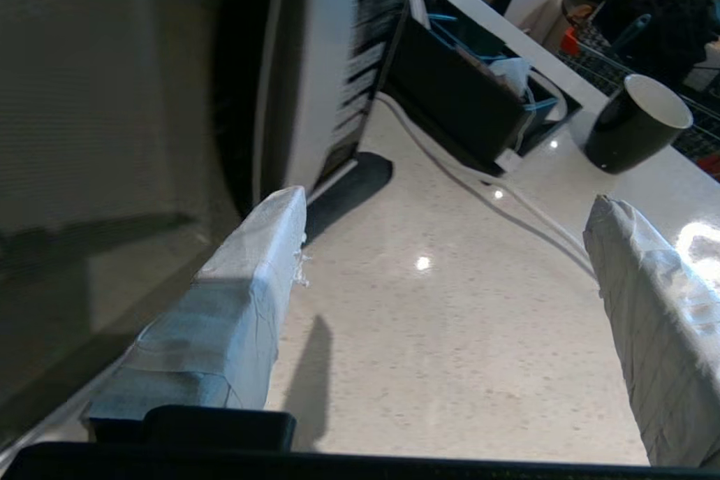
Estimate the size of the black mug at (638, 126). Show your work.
Real span: about 13.3 cm
Endpoints: (606, 172), (668, 87)
Span in the image = sqrt((668 - 606)^2 + (172 - 87)^2) = 105 px
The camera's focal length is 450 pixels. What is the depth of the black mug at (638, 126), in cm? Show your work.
Distance = focal length * real span / span in the image = 450 * 13.3 / 105 = 57.0 cm
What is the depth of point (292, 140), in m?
0.217
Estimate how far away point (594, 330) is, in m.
0.422
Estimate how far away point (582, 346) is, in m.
0.405
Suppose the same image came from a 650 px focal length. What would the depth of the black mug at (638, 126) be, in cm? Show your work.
Distance = focal length * real span / span in the image = 650 * 13.3 / 105 = 82.3 cm
